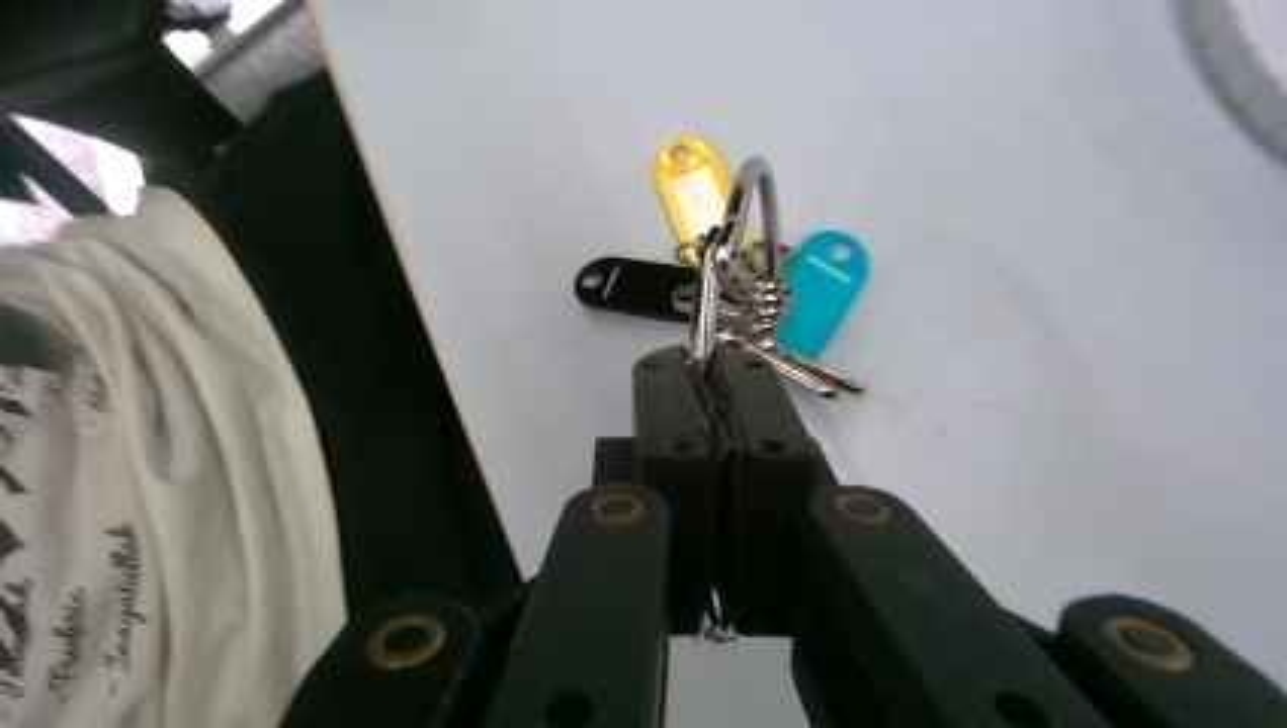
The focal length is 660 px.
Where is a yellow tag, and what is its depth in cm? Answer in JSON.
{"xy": [690, 177], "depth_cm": 21.7}
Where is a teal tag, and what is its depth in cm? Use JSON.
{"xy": [830, 262], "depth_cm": 19.4}
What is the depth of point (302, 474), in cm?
33.7
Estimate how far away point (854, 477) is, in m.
0.194
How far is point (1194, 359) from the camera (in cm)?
17.1
